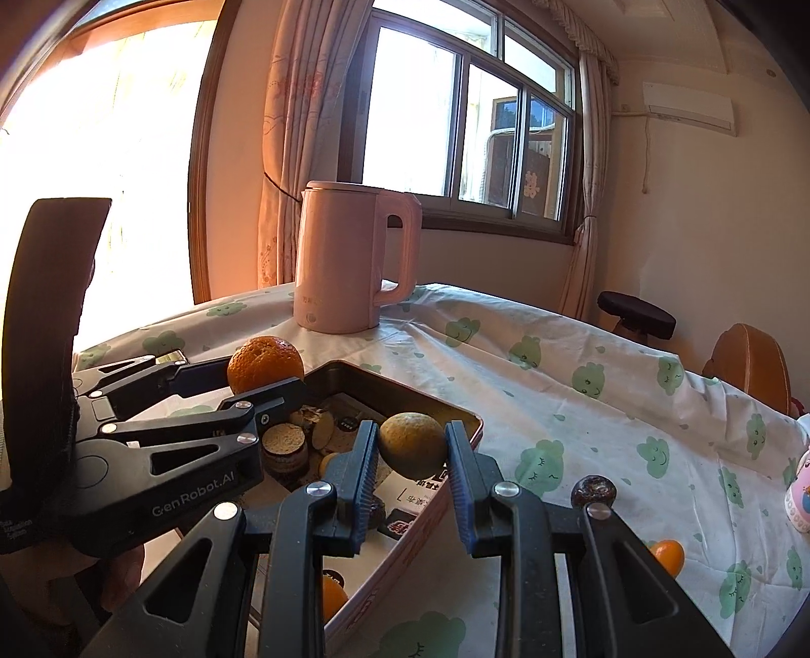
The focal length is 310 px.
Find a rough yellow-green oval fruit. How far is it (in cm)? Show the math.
Pixel: (411, 439)
Edges: (413, 412), (413, 479)
Apparent size = 479 - 412 = 67 px
Actual size: about 2.5 cm
Depth = focal length * actual size / apparent size = 310 * 2.5 / 67 = 11.6 cm
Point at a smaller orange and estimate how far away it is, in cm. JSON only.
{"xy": [266, 359], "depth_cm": 15.7}
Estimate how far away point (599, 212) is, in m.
1.992
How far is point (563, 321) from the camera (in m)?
0.402
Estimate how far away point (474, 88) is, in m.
1.211
